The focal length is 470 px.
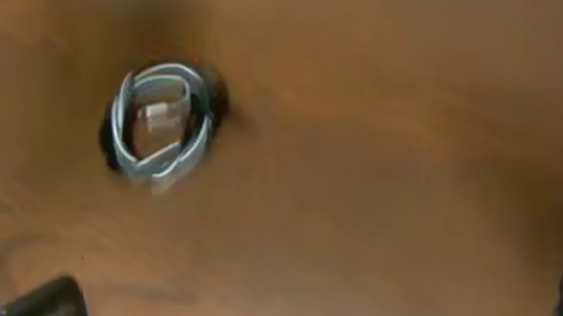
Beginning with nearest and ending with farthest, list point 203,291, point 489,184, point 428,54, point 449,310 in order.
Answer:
point 449,310, point 489,184, point 203,291, point 428,54

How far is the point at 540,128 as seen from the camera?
0.35 meters

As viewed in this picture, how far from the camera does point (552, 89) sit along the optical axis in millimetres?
362

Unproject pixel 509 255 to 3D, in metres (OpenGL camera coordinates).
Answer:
(0.161, -0.069, -0.324)

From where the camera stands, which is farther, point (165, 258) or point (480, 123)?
point (165, 258)

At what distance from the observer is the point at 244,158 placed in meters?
0.42

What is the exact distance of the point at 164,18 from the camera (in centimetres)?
52.5

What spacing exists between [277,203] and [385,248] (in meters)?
0.10

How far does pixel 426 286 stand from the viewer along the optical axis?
1.090 feet

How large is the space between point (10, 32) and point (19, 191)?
0.23m

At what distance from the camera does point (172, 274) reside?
39.5 centimetres

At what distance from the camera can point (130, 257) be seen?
0.41 meters

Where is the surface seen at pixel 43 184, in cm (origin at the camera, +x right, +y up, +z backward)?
(-23.2, -2.5, -47.6)

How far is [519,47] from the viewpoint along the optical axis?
0.39 m

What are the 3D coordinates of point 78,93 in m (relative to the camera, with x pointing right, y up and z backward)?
(-0.215, 0.068, -0.515)

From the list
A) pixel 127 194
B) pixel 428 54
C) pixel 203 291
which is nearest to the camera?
pixel 203 291

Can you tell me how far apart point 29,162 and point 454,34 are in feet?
1.42

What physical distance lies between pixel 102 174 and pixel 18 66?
8.21 inches

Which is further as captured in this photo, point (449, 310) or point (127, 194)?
point (127, 194)

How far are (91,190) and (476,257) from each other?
0.34 metres

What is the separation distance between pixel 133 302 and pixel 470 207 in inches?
10.91

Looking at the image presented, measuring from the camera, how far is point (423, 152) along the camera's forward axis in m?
0.37

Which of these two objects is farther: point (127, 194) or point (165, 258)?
point (127, 194)
